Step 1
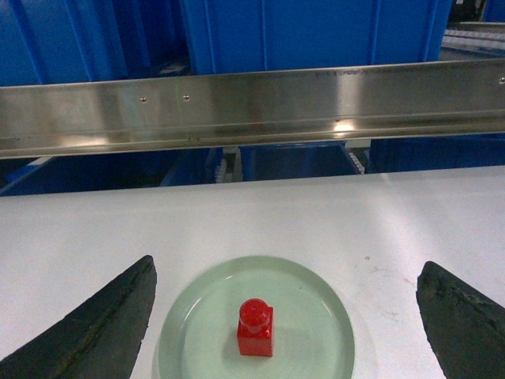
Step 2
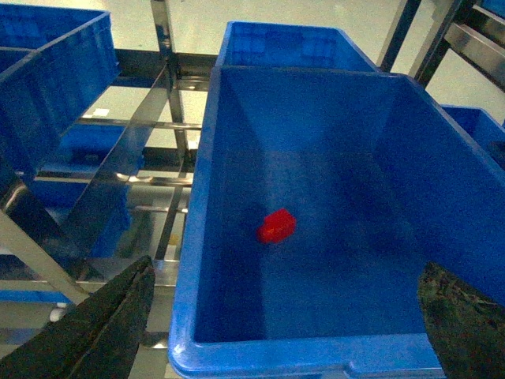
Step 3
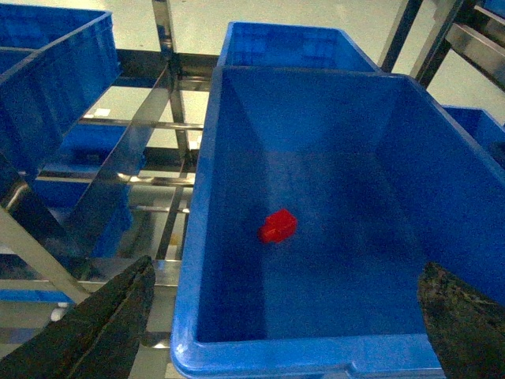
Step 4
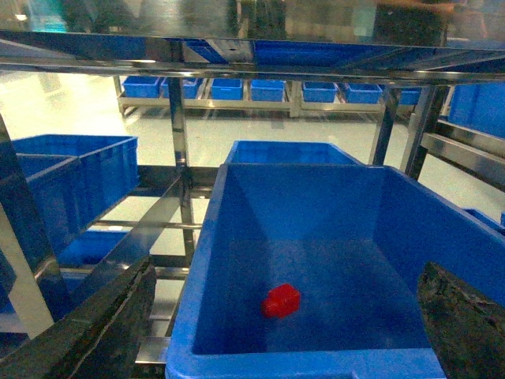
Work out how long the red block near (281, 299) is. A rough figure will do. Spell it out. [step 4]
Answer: Six centimetres
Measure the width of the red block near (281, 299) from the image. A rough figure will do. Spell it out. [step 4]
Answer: Four centimetres
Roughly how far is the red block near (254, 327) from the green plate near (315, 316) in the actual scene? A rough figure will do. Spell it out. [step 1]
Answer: Eight centimetres
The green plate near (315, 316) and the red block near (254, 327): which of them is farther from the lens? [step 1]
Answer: The green plate
